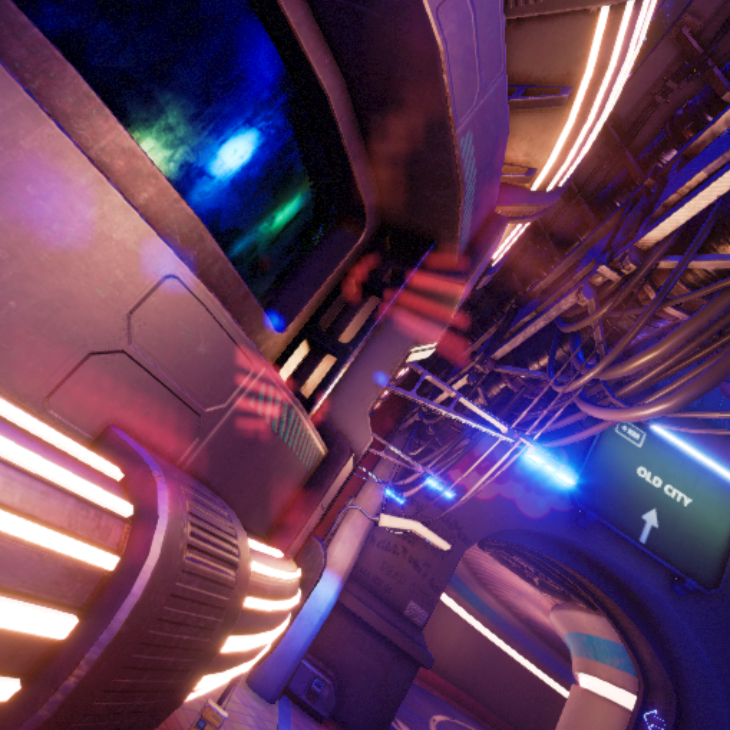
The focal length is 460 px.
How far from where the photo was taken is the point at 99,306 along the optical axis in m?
1.37

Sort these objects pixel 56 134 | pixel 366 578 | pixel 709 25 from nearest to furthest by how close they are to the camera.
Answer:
1. pixel 56 134
2. pixel 709 25
3. pixel 366 578

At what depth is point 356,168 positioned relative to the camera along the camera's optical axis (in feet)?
9.22

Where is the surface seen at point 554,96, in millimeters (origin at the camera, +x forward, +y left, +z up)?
(3615, -1452, 2084)

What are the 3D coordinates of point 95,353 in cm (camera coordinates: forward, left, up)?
(139, 85, 4)

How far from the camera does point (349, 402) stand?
142 inches

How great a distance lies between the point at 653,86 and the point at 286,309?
9.99 metres

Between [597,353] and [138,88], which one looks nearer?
[138,88]

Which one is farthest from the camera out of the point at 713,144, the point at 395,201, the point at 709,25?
the point at 709,25

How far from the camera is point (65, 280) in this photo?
50.9 inches

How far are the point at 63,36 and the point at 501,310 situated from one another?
15034mm

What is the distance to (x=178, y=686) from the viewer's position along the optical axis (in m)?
1.37

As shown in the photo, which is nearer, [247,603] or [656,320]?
[247,603]

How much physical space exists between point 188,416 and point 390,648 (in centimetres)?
2091

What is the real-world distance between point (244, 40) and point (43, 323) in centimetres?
182

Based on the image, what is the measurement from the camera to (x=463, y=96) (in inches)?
99.6

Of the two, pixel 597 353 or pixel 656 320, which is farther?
pixel 597 353

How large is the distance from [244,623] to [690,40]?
10657 mm

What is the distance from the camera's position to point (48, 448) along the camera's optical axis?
108 centimetres

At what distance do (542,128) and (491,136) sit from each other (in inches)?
55.7

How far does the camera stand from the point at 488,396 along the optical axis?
13.7m

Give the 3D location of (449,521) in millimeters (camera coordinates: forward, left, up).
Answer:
(21583, -3791, -7156)

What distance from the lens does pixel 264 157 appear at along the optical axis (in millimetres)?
2466
